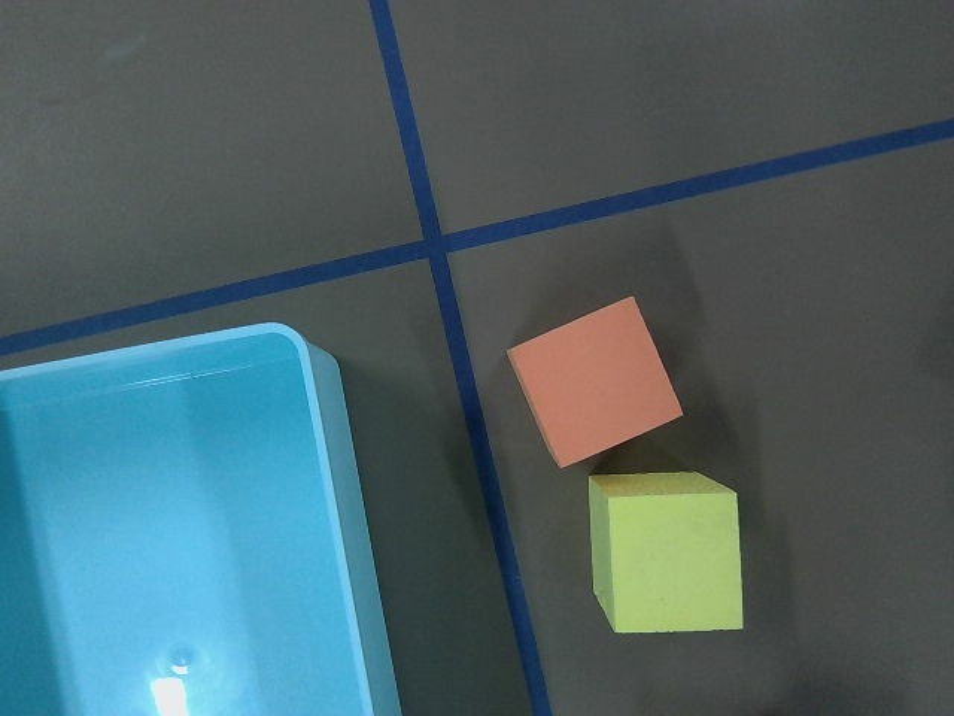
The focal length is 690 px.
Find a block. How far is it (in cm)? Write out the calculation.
Pixel: (594, 381)
Endpoints: (532, 410), (658, 355)
Size in pixels = √((658 - 532)² + (410 - 355)²) = 137 px
Physical size ≈ 6.4 cm
Depth = focal length · physical size / size in pixels = 690 · 6.4 / 137 = 32.2 cm
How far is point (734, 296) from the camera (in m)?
0.381
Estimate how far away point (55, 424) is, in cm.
38.1
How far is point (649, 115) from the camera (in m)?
0.380
